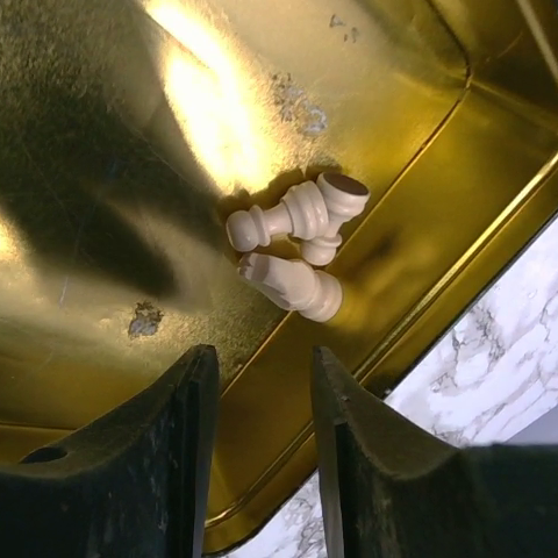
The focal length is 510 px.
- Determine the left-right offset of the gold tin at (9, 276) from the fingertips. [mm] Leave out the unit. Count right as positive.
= -62
